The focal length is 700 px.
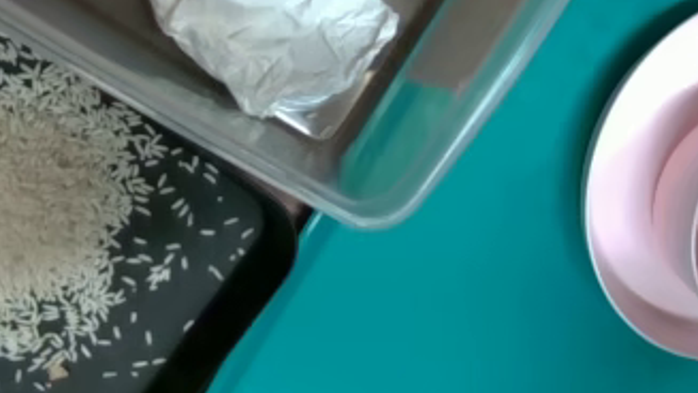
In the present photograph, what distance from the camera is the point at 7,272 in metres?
0.30

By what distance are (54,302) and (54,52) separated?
0.14 meters

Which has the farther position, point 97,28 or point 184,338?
point 184,338

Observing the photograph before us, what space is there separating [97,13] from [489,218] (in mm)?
202

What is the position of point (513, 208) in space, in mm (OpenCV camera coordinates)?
(80, 6, 343)

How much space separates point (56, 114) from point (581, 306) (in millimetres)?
272

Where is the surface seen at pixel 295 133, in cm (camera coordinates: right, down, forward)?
(-2.3, -2.7, 29.7)

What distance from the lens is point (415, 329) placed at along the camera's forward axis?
13.69 inches

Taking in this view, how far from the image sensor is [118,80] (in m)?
0.21

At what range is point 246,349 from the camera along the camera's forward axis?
330 millimetres

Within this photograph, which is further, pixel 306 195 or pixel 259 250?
pixel 259 250

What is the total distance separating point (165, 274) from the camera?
12.42 inches

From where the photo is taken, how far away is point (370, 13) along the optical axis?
265 mm

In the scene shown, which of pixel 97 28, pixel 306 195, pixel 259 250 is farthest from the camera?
pixel 259 250

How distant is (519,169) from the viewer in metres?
0.34

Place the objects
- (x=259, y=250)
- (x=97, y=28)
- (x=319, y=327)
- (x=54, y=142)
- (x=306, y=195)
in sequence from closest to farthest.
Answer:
(x=306, y=195)
(x=97, y=28)
(x=54, y=142)
(x=259, y=250)
(x=319, y=327)

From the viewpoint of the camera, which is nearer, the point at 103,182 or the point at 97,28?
the point at 97,28

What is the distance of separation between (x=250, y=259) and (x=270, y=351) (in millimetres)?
49

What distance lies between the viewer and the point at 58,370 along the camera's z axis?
1.036ft

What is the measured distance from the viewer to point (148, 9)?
28.6 cm

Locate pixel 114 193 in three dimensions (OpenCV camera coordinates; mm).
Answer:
(-104, -1, 302)

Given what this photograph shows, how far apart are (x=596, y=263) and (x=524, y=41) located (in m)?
0.15

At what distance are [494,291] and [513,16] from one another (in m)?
0.16
